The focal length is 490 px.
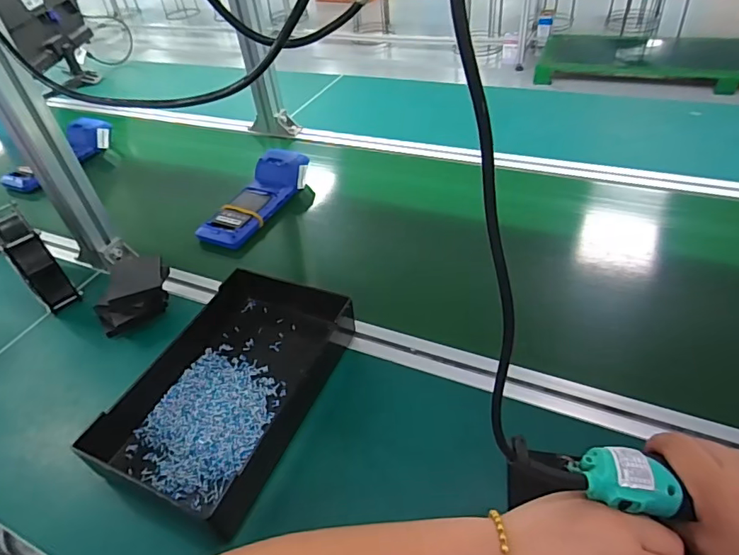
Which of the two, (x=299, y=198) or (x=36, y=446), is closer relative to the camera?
(x=36, y=446)

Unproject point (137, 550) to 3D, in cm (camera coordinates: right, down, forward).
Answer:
(-19.8, 23.2, 41.5)

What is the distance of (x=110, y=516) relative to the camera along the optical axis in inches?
17.39

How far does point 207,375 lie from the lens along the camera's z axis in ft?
1.748

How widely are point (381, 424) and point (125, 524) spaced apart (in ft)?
0.810

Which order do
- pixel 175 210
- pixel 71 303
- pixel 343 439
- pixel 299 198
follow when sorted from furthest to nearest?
pixel 175 210, pixel 299 198, pixel 71 303, pixel 343 439

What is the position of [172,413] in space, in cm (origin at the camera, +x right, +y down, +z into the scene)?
(-20.3, 14.0, 50.0)

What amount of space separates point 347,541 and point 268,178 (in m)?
0.604

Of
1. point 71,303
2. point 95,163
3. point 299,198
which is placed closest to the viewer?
point 71,303

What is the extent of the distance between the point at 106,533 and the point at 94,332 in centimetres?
26.9

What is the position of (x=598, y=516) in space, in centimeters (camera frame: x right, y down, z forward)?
(15.8, 16.5, 33.8)

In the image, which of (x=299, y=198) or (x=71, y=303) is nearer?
(x=71, y=303)

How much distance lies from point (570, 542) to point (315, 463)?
0.225 m

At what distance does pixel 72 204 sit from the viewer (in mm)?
636

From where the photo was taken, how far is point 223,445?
1.544 ft

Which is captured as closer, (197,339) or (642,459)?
(642,459)

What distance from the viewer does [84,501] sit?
1.481ft

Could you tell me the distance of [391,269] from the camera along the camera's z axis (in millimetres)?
1259

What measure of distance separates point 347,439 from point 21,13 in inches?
53.62

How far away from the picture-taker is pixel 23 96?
552 mm

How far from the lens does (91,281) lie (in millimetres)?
690

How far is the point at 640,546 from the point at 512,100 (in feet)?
3.284

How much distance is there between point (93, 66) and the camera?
143.3cm
